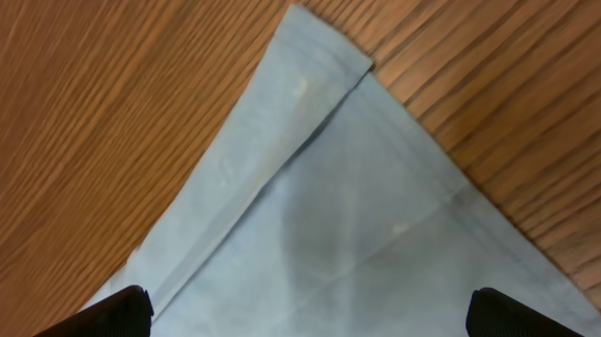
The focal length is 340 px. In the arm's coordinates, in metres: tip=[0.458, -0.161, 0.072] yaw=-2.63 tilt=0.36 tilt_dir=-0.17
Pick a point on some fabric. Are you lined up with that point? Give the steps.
Fabric: pixel (325, 245)
Going straight down, the gripper lands at: (353, 222)
Offset right in the picture ≈ -0.015 m
Offset up in the picture ≈ -0.014 m
Picture right, in the arm's axes = (cos(yaw), sin(yaw)) = (cos(-2.63), sin(-2.63)) = (-0.872, -0.490)
Picture up, in the arm's axes = (-sin(yaw), cos(yaw)) = (0.490, -0.872)
Move = offset right × picture right + offset up × picture up = -0.015 × (-0.872, -0.490) + (-0.014) × (0.490, -0.872) = (0.006, 0.020) m
Target = tip + move = (0.458, -0.161) + (0.006, 0.020) = (0.464, -0.141) m
Distance to move = √(0.006² + 0.020²) = 0.021 m
Lined up (within 0.02 m)? 0.021 ≥ 0.02, so no
